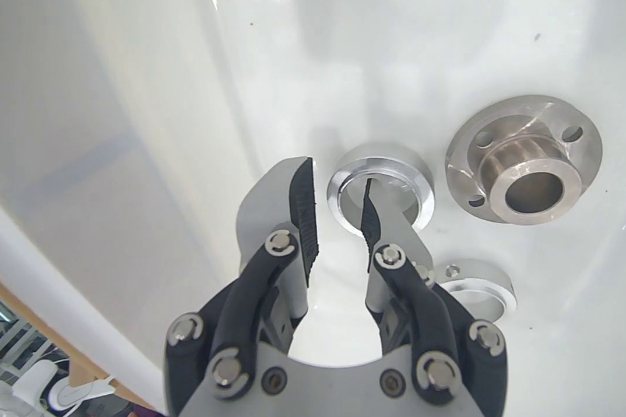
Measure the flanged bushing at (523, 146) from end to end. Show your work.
Physical span ≈ 4.9 cm
Endpoints: (523, 95), (523, 225)
Apparent span = 225 - 95 = 130 px
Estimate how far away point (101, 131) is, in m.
0.137
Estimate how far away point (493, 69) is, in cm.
9.9
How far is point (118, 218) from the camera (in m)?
0.143
